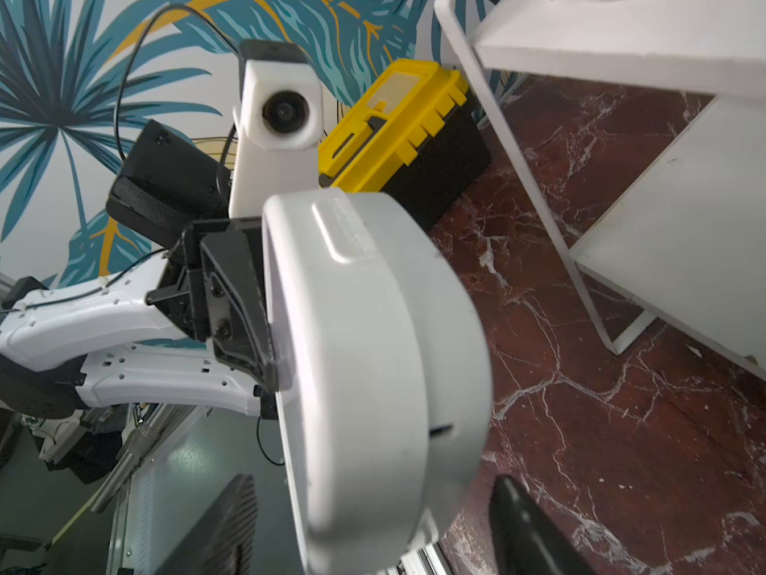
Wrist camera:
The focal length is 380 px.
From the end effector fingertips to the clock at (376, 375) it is 0.041 m.
